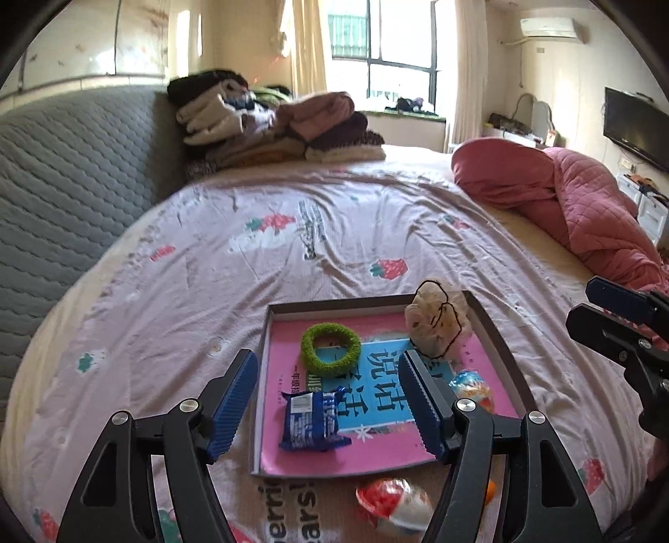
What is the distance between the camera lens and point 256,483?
188 millimetres

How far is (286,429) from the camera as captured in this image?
0.219 m

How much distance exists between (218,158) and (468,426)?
52.61 inches

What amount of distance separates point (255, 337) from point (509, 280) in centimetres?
46.1

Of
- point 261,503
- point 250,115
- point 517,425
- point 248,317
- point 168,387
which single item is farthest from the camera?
point 250,115

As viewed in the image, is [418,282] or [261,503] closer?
[261,503]

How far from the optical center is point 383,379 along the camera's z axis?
0.924ft

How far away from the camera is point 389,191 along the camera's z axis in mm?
715

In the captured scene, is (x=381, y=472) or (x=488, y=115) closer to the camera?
(x=381, y=472)

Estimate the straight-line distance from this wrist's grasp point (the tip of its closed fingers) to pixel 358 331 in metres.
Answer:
0.215

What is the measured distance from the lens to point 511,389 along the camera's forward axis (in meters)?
0.240

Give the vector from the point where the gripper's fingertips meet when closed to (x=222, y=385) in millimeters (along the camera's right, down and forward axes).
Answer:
(-40, 3, -44)

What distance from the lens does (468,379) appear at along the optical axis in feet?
0.726

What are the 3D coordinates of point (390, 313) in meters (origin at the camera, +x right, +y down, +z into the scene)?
(0.087, 0.039, 0.363)

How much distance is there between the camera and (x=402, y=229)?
1.814ft

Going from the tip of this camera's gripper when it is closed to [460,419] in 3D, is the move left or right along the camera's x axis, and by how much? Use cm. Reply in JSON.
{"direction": "right", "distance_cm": 4.3}

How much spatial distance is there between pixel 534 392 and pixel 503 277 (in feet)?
0.834

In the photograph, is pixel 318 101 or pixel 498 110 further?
pixel 498 110

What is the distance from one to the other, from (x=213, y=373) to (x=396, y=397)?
8.61 inches

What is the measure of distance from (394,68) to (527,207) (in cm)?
311.9

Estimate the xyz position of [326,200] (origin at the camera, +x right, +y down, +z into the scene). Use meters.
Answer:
(-0.010, -0.231, 0.666)

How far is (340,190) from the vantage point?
722 millimetres

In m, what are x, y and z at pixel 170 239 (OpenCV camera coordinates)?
(-0.392, -0.116, 0.538)

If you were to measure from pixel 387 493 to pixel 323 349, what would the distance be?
0.198m

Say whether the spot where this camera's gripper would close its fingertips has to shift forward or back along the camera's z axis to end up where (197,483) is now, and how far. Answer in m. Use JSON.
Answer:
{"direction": "back", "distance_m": 0.088}

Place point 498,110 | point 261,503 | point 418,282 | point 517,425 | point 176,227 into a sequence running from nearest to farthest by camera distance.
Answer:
1. point 517,425
2. point 261,503
3. point 418,282
4. point 176,227
5. point 498,110

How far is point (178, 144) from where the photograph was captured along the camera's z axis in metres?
0.952
